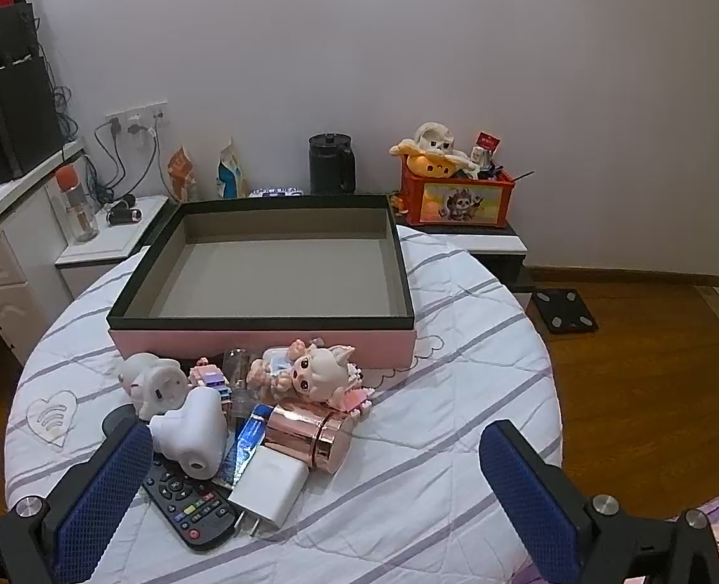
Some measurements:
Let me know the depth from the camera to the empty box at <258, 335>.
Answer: The range from the camera to the empty box at <258, 335> is 315 mm.
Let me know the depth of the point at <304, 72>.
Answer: The range from the camera to the point at <304, 72> is 1064 mm.
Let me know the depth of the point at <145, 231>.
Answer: The range from the camera to the point at <145, 231> is 1077 mm.
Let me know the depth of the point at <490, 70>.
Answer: The range from the camera to the point at <490, 70> is 1081 mm.
